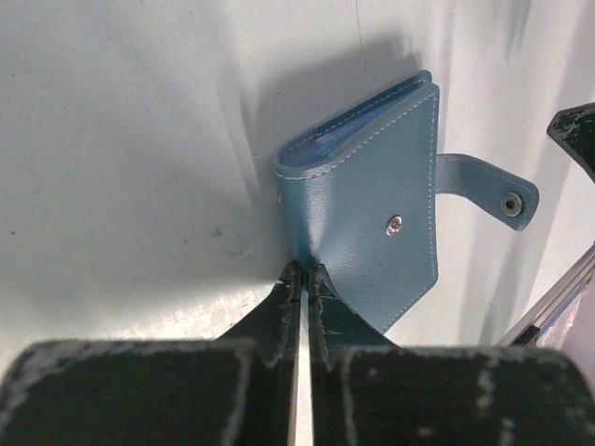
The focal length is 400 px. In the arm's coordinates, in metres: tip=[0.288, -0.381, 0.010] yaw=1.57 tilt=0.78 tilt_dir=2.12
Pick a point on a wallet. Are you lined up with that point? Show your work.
Wallet: pixel (363, 174)
Where the gripper would land, going straight down: (295, 267)
Offset right in the picture ≈ 0.017 m
Offset up in the picture ≈ 0.038 m
Picture right, in the arm's axes = (cos(yaw), sin(yaw)) = (cos(1.57), sin(1.57)) = (0.001, 1.000)
Picture up, in the arm's axes = (-sin(yaw), cos(yaw)) = (-1.000, 0.001)
Move = offset right × picture right + offset up × picture up = 0.017 × (0.001, 1.000) + 0.038 × (-1.000, 0.001) = (-0.038, 0.017) m
Goal = tip + move = (0.288, -0.381) + (-0.038, 0.017) = (0.250, -0.364) m
Length of the move = √((-0.038)² + 0.017²) = 0.042 m
Lined up (within 0.02 m)? 0.042 ≥ 0.02, so no
